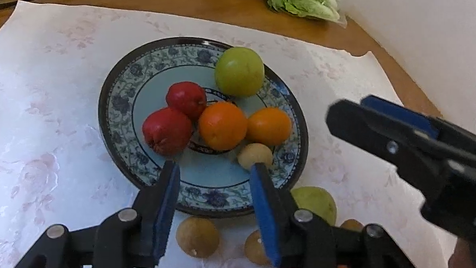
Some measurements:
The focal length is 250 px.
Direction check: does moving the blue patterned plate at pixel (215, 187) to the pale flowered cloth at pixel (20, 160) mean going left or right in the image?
left
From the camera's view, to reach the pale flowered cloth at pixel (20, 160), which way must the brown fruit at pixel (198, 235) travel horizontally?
left
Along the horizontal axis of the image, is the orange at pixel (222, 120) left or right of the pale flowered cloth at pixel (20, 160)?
right
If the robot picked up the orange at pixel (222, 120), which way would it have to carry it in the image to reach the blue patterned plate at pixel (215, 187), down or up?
down
